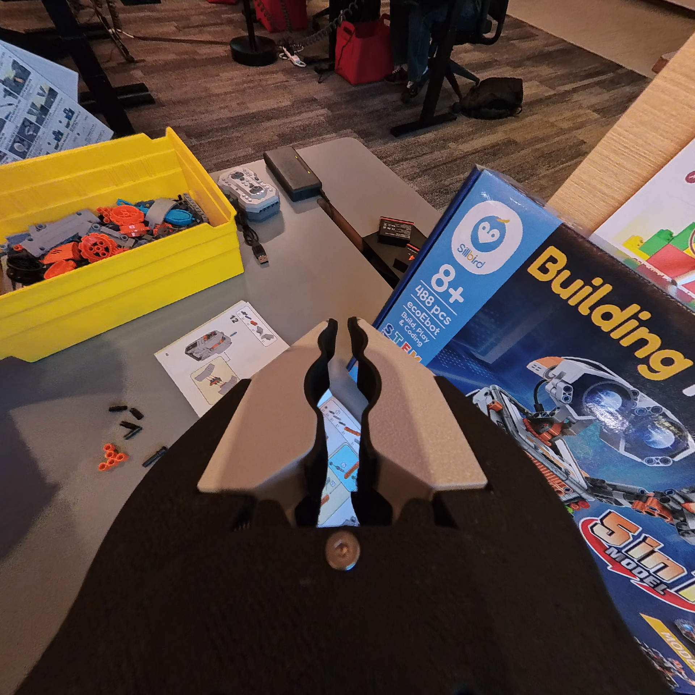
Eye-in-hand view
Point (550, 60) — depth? That's 2.891 m.
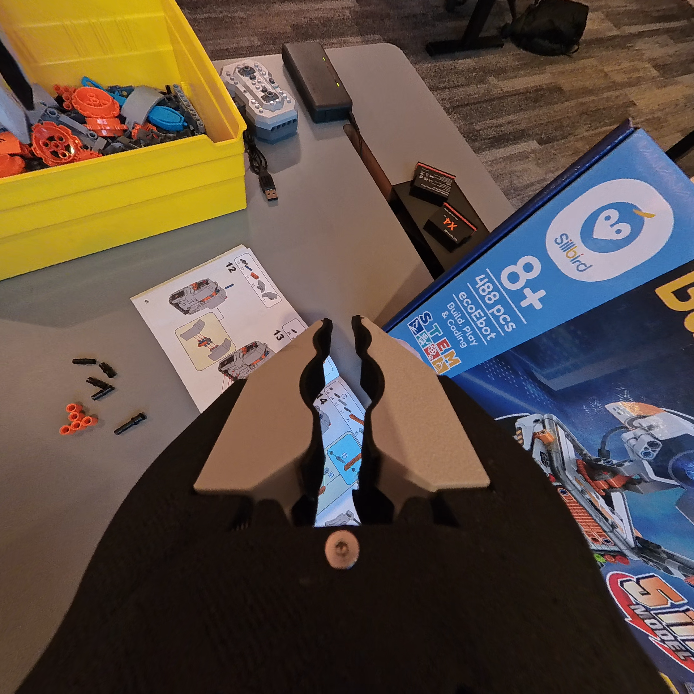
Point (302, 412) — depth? That's 0.083 m.
